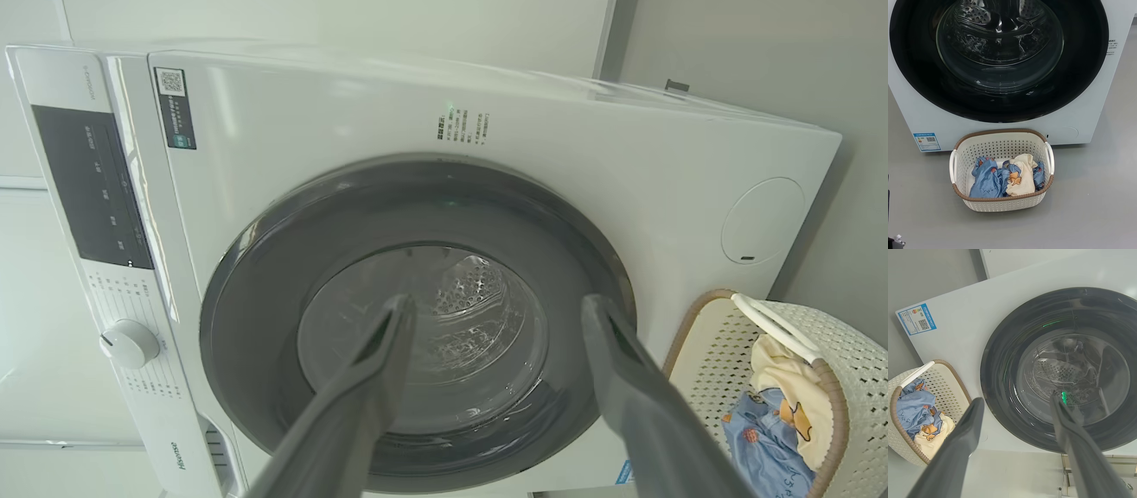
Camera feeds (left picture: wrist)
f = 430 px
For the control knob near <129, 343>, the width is 5.3 centimeters.
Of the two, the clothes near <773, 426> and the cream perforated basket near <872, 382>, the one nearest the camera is the cream perforated basket.
